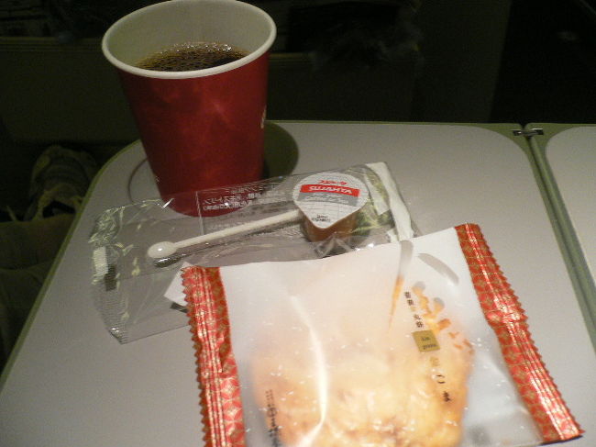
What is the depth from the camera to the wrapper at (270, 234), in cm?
29.0
